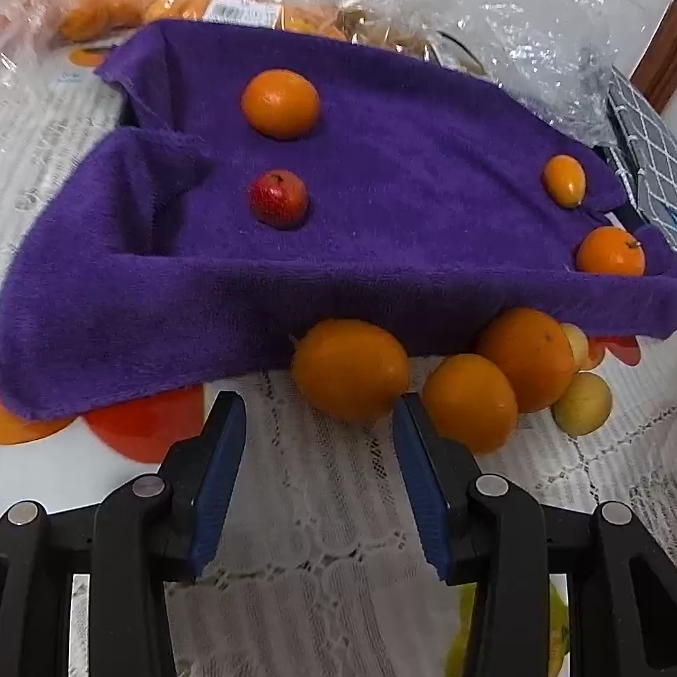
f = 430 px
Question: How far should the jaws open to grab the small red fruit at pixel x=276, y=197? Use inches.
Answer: 0.9 inches

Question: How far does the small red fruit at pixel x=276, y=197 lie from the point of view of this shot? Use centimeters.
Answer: 16.3 centimeters

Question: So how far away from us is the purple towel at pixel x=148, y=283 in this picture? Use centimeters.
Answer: 10.6 centimeters

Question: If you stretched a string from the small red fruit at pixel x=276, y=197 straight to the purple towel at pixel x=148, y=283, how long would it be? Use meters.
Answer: 0.072 meters

